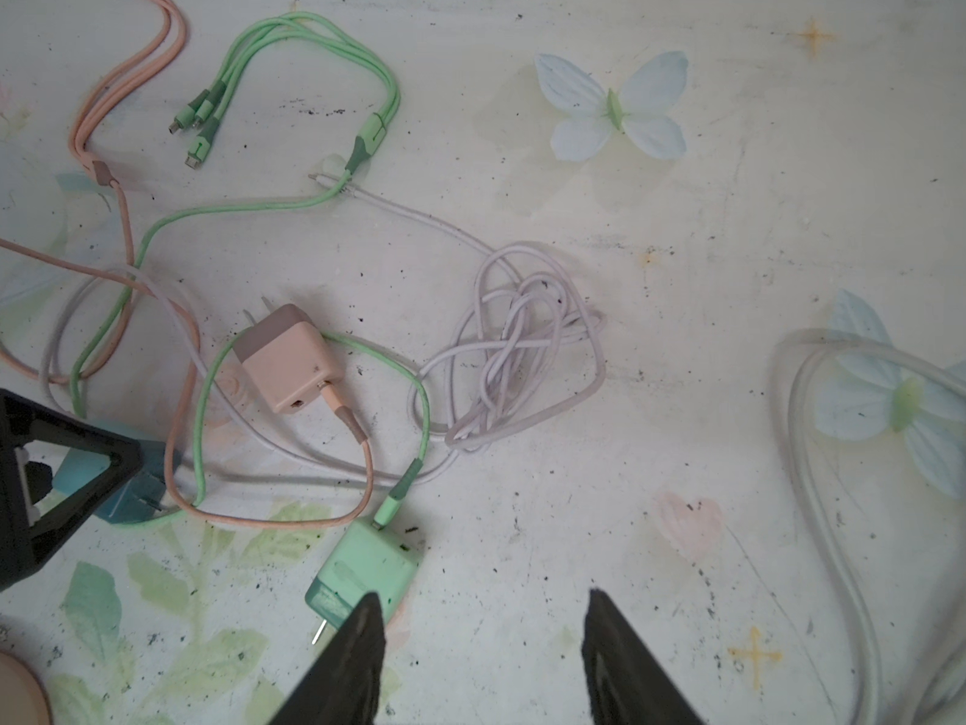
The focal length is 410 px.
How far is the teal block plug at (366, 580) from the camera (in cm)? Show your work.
True span ≈ 4.1 cm
Opposite edges: (328, 557), (400, 602)
Apparent span = √((400 − 328)² + (602 − 557)²) = 85 px
Distance = focal length × true span / apparent span = 410 × 4.1 / 85 = 19.8 cm
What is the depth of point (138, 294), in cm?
27.1
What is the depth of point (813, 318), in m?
0.24
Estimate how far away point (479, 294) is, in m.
0.25
